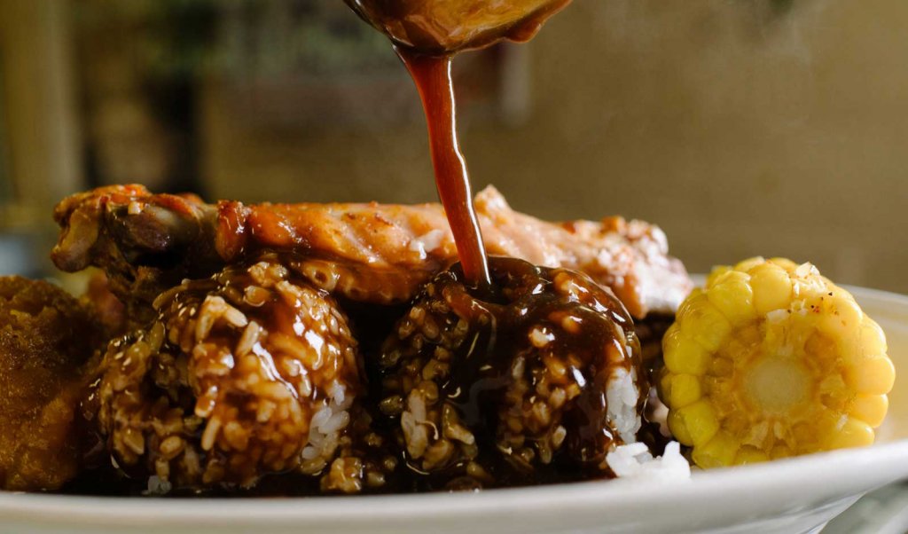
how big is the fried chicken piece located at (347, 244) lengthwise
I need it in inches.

Approx. 5.4 inches

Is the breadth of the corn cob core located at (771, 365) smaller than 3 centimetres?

No

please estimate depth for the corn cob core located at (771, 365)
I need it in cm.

Approx. 26.9 centimetres

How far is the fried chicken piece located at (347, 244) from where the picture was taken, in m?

Approx. 0.275 metres

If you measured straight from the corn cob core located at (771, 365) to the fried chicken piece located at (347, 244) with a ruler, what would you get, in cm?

Approx. 9.5 centimetres

